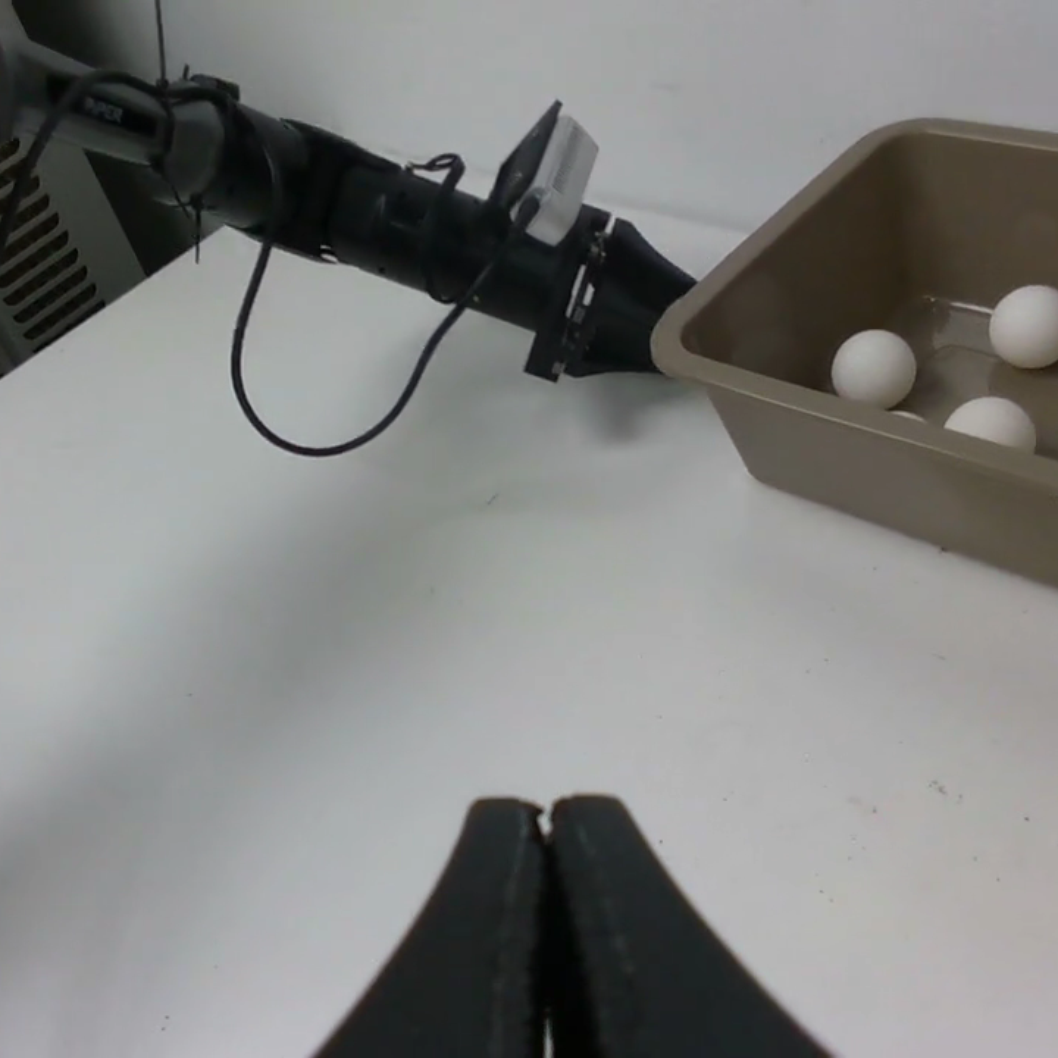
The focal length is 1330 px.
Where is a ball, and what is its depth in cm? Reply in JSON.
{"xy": [1036, 318], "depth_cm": 63.9}
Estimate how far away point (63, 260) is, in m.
1.123
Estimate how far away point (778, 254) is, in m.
0.654
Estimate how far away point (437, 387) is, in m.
0.789
